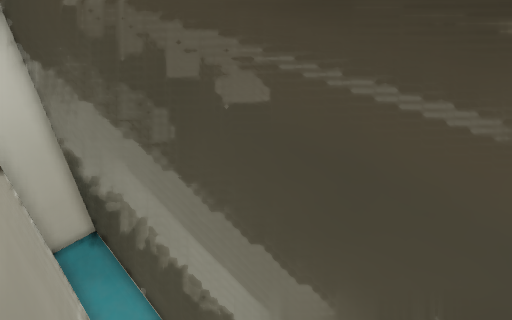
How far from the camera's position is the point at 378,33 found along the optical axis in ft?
0.430

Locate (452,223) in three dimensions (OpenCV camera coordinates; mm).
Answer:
(94, 30, 142)

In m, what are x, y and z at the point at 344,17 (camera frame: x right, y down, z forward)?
(0.041, -0.066, 0.139)

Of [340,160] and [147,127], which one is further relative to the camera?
[147,127]

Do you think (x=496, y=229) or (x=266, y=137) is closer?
(x=496, y=229)

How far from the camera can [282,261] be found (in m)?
0.266

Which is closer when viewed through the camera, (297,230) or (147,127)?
(297,230)

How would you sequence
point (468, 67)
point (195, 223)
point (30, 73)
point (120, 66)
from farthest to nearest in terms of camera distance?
1. point (30, 73)
2. point (195, 223)
3. point (120, 66)
4. point (468, 67)

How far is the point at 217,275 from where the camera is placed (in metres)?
0.398

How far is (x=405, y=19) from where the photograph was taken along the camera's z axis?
0.399 feet

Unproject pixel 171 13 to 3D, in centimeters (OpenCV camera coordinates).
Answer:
(-6.6, -11.4, 23.2)

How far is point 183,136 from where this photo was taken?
0.994ft

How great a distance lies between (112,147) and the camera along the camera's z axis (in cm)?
50.5

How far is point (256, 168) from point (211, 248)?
18.1 centimetres

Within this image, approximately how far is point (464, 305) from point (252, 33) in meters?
0.191

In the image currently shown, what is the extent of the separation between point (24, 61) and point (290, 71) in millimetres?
861

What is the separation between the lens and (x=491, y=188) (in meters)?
0.124

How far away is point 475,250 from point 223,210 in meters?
0.216

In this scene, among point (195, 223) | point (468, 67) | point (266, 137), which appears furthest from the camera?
point (195, 223)

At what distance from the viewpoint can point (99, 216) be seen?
3.031ft

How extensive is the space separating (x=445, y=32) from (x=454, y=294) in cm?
13.1

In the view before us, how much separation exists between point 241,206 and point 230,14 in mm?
162

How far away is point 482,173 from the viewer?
12.4cm
